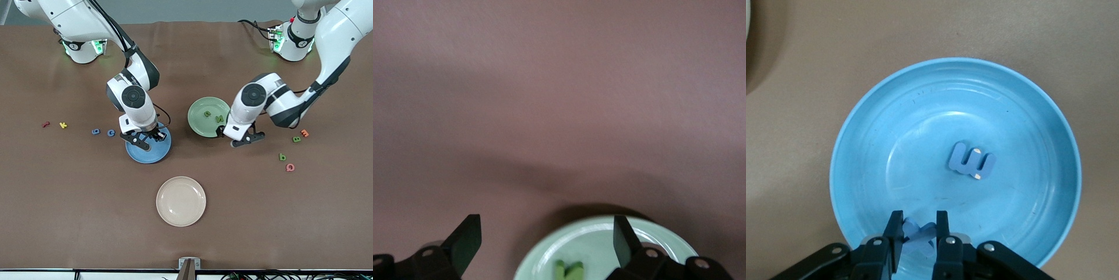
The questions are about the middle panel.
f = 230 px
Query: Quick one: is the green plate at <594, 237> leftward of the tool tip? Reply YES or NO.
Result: NO
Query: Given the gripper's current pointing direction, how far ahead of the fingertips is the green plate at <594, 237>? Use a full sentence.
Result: The forward offset of the green plate at <594, 237> from the gripper's fingertips along the gripper's axis is 0.063 metres.
